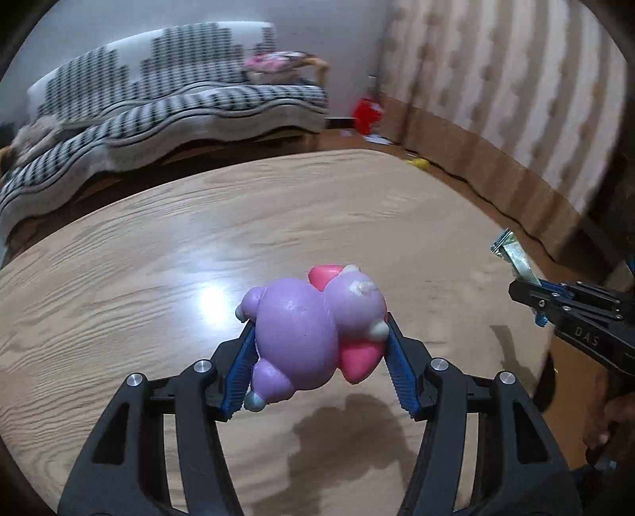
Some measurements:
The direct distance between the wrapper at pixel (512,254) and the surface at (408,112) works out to 2078 millimetres.
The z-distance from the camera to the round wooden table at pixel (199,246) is 246 millimetres.
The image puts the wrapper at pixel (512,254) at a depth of 164 millimetres.
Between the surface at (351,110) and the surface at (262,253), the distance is 2271 millimetres.
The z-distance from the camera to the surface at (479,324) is 217 millimetres.
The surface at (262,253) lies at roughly 252 millimetres from the camera.
